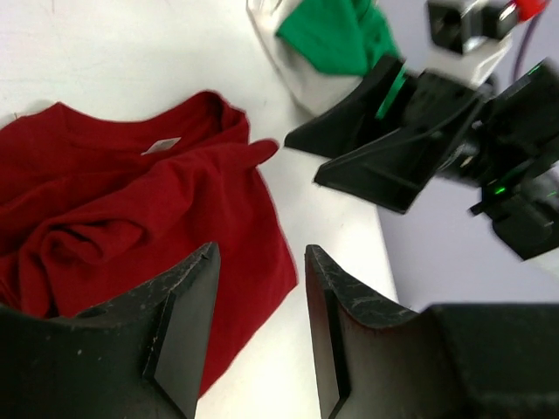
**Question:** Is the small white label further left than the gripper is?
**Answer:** yes

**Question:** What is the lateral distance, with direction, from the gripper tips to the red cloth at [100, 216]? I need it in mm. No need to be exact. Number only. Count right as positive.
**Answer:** -90

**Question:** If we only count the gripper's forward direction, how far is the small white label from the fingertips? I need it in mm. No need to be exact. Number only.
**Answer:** 140

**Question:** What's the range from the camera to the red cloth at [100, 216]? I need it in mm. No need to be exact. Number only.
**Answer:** 187

